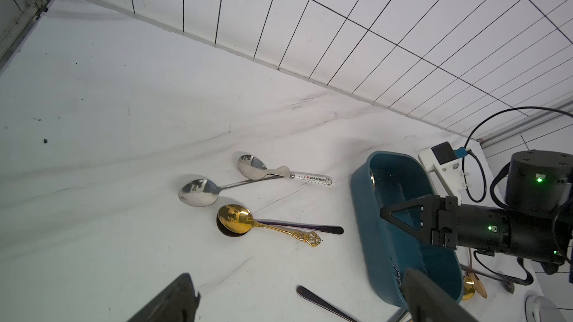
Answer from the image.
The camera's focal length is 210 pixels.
The printed white handle at (x=308, y=177) lies roughly 27.7cm from the fingertips.
In the left-right direction, the gold spoon at (x=236, y=218) is displaced from the claw by 7.6cm left.
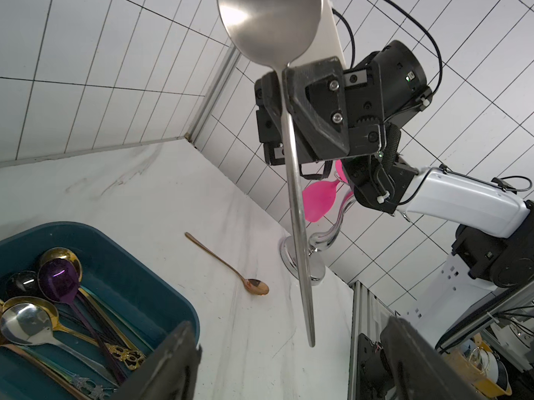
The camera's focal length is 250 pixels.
The silver spoon at (x=25, y=323) lies roughly 34.2cm from the fingertips.
In the left-right direction, the purple spoon at (x=58, y=280) is displaced from the claw by 28.4cm left.
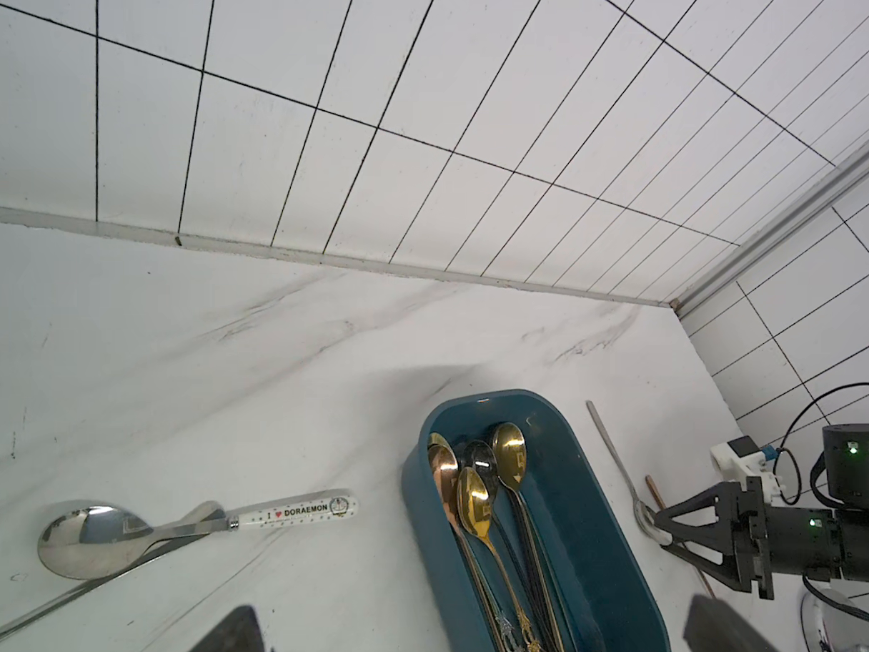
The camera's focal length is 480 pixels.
The silver spoon at (x=97, y=538) lies roughly 28.0cm from the fingertips.
In the left-right direction, the gold spoon at (x=474, y=497) is displaced from the claw by 0.6cm right.
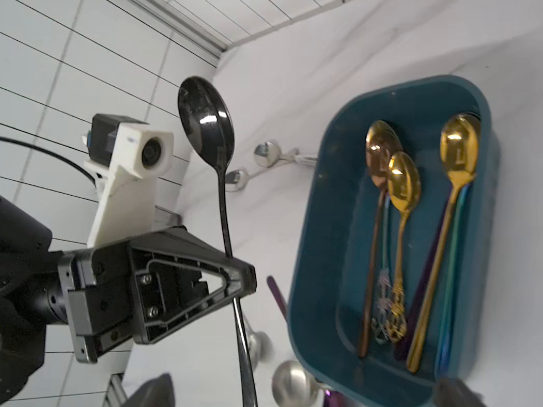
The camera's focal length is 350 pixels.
The black spoon at (x=207, y=123) lies roughly 15.7cm from the fingertips.
In the left-right direction, the dark teal storage box at (x=417, y=106) is displaced from the claw by 10.3cm right.
